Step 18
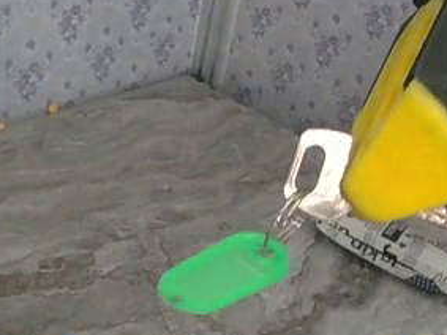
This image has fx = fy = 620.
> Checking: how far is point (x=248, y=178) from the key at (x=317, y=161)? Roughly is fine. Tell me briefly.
I'd say 54cm.
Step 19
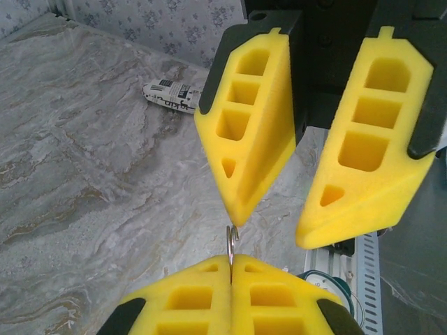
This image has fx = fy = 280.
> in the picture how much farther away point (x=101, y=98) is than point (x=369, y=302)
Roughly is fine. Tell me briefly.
Estimated 13cm.
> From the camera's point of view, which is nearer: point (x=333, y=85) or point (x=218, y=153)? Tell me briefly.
Pretty sure it's point (x=218, y=153).
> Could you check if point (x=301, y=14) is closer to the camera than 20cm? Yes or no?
Yes.
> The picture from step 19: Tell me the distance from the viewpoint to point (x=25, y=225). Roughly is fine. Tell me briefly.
38cm or so.
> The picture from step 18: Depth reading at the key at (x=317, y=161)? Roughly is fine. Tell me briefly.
The key at (x=317, y=161) sits about 17cm away.
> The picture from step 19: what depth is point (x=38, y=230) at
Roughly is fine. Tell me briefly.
I'd estimate 38cm.
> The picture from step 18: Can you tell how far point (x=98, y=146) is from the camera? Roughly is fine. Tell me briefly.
I'd say 71cm.
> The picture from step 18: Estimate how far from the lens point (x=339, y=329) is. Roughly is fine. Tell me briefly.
53cm.
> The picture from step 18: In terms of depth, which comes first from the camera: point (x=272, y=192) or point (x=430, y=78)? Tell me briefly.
Point (x=430, y=78) is closer.
